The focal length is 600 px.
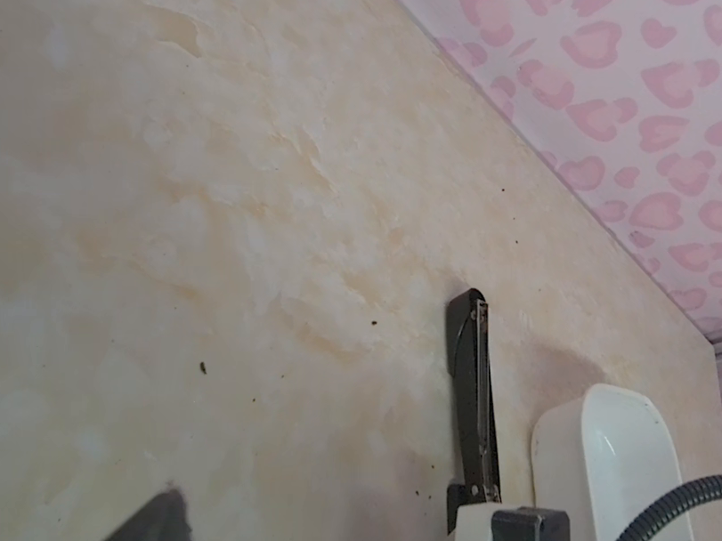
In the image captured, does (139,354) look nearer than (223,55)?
Yes

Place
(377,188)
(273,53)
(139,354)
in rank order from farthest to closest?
1. (377,188)
2. (273,53)
3. (139,354)

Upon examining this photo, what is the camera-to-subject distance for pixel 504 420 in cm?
51.3

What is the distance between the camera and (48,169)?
34.2cm

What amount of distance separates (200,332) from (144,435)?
5.7 cm

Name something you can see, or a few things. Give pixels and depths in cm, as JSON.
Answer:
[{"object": "long black stapler", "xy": [471, 384], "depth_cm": 46.7}, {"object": "white tray", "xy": [628, 448], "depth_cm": 58.3}]

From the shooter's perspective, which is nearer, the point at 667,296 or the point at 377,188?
the point at 377,188

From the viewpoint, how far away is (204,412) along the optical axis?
35.8 cm

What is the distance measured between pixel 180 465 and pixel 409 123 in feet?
1.08

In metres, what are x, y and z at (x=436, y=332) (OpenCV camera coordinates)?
(0.064, 0.045, 0.491)

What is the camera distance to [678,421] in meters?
0.72

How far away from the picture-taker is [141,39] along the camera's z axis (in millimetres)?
396

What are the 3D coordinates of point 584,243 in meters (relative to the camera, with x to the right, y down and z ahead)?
(0.276, -0.031, 0.701)

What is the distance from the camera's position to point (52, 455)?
31.2 centimetres

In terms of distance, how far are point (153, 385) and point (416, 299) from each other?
208 millimetres

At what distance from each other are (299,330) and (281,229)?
0.07 metres

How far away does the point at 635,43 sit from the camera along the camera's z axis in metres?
0.58

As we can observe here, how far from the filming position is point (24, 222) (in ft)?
1.08
